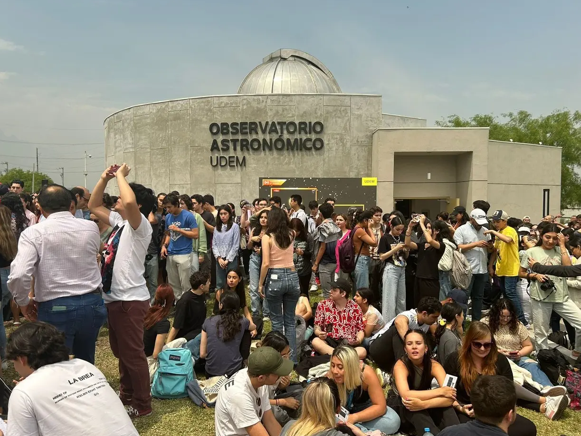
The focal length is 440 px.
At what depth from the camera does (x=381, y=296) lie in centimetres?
802

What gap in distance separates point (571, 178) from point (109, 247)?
37.3 metres

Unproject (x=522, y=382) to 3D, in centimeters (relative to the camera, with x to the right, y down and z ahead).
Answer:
(244, 173, 465)

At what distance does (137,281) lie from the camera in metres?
3.91

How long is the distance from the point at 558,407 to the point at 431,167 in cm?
1734

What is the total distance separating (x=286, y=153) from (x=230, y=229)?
12456 mm

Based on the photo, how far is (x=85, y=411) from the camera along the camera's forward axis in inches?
93.8

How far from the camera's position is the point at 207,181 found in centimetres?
2010

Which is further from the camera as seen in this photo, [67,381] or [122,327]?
[122,327]

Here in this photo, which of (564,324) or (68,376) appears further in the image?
(564,324)

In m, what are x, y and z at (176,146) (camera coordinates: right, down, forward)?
(-5.28, -3.29, 20.32)

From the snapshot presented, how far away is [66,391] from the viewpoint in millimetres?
2377

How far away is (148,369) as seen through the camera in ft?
13.7

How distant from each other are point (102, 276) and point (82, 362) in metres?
1.42

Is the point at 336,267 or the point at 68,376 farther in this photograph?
the point at 336,267

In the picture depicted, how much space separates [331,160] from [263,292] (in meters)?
14.6

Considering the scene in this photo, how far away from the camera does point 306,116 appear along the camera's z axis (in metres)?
19.7

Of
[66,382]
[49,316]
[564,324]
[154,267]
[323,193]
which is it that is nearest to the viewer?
[66,382]

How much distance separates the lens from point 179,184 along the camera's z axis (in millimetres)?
20330

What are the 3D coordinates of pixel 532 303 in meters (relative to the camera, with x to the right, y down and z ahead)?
(3.24, 1.14, 5.89)

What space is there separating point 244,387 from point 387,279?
13.2 ft

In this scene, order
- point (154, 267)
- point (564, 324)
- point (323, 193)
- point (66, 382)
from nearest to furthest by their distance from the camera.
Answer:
point (66, 382), point (564, 324), point (154, 267), point (323, 193)

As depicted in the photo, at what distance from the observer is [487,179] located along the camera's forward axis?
64.0ft
